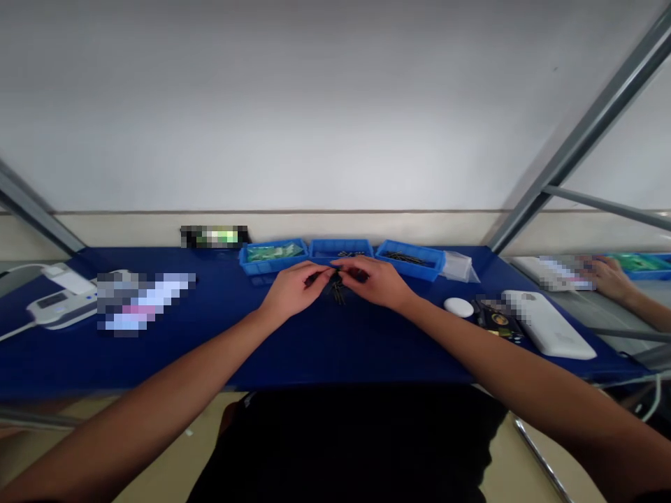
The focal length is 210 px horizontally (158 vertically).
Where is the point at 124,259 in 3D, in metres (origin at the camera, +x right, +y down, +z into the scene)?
(-0.571, 0.027, 0.581)

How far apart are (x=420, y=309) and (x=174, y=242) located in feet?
1.91

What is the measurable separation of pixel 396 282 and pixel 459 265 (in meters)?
0.26

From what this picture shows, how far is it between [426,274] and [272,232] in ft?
1.32

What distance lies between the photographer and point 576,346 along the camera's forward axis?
0.33 metres

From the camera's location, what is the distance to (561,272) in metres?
0.55

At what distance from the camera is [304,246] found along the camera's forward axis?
0.51 m

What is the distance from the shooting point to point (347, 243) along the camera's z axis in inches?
21.51

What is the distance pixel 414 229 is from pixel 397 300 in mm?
332

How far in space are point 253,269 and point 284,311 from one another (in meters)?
0.17

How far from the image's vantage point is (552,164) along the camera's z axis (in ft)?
1.40

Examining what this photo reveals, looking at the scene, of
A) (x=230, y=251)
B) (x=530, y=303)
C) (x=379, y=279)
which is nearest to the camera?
(x=379, y=279)

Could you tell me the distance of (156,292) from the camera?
422 mm

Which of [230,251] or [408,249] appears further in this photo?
[230,251]

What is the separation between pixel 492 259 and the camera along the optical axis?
2.012ft

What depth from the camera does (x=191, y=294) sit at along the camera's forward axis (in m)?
0.48

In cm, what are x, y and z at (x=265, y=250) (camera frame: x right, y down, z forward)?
(-16.1, -0.4, 49.8)

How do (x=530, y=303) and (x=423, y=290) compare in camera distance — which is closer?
(x=530, y=303)

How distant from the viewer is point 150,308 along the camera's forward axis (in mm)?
416

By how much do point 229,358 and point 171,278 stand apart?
0.27 metres

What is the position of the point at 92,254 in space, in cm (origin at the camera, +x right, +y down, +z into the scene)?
(-65.1, 1.1, 57.5)

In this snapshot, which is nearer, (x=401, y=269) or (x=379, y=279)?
(x=379, y=279)

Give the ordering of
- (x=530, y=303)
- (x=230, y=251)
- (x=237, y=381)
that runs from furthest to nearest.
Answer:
1. (x=230, y=251)
2. (x=237, y=381)
3. (x=530, y=303)
